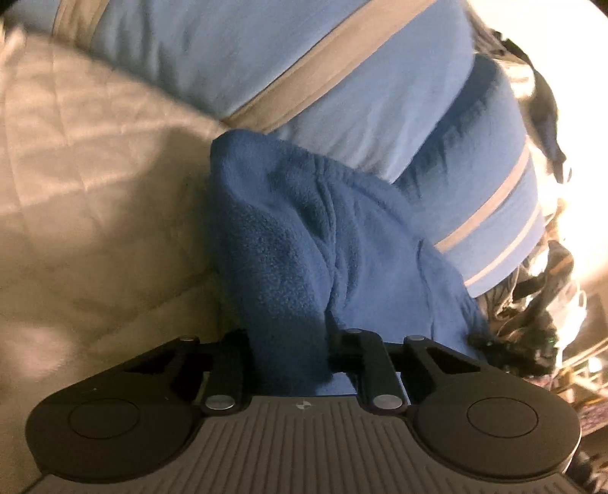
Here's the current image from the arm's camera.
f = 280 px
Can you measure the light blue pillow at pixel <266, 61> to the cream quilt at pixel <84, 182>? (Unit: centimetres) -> 15.9 centimetres
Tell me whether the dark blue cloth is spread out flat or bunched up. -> The dark blue cloth is bunched up, with loose folds in it.
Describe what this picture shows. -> A black gripper is at a dark blue piece of soft fabric lying on a cream quilted surface, beside blue cushions with beige stripes and some clutter in the background.
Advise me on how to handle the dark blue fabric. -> Pinch a raised fold gently but firmly and lift it slowly so the soft fabric does not slip or snag.
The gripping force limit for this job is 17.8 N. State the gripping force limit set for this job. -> The gripping force limit is 17.8 N.
